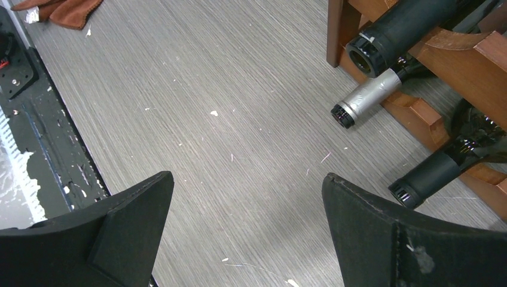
Sideways, where's the rack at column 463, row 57 compared to the fingertips? Reply in plain English. Answer: My estimate is 5.1 inches to the right.
how much left or right till im lined up with the wine bottle at column 372, row 92
Reply in plain English. Answer: 4.9 inches to the right, more or less.
distance camera the wine bottle at column 372, row 92
Reply in plain English. Answer: Around 10.0 inches.
How far ahead, along the approach direction, is the rack from the gripper fingers? Reply in plain English. Answer: Looks like 2.2 inches.
What distance separates the black cap at column 342, row 116 from the camera? Reply in plain English. Answer: Depth: 10.3 inches.
Should the TCP slide left or right to align with the black cap at column 342, row 116? Reply in plain English. Answer: Going by the photo, right.
